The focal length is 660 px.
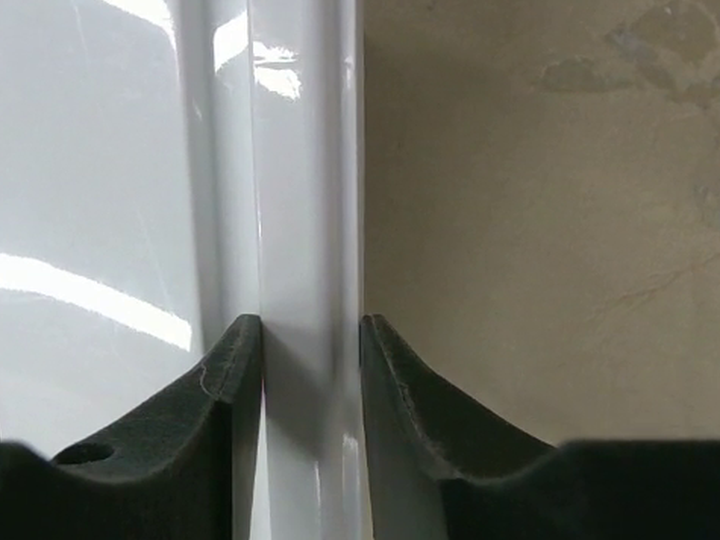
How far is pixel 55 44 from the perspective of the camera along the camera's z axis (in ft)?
0.45

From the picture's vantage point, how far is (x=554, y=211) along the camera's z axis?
11.00 inches

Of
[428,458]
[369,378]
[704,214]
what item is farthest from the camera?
[704,214]

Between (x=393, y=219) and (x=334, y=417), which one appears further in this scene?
(x=393, y=219)

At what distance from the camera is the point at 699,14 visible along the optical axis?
0.825 feet

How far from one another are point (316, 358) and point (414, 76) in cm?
17.0

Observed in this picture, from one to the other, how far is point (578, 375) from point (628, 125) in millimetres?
108

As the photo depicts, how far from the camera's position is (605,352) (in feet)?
0.96

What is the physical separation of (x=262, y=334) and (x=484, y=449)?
0.226 feet

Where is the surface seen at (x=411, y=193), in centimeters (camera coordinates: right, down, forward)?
(2.2, -3.3, 28.8)

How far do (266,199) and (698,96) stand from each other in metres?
0.20

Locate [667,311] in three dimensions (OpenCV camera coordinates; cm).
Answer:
(12.8, 1.7, 28.2)

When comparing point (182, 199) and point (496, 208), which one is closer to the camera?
point (182, 199)

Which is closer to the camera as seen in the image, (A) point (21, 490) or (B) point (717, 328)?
(A) point (21, 490)

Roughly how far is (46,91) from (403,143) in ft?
0.55

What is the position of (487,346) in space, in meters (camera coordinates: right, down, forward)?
(0.056, 0.034, 0.300)

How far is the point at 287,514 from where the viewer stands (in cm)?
14.9

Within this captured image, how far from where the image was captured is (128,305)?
0.510 feet

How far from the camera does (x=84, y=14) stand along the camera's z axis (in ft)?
0.44

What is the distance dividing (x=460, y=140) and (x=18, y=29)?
183 mm

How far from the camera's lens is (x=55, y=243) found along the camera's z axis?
0.15 m

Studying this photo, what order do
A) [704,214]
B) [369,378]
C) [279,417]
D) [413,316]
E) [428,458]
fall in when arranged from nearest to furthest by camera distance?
1. [428,458]
2. [369,378]
3. [279,417]
4. [704,214]
5. [413,316]

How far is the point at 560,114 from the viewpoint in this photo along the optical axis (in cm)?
26.9
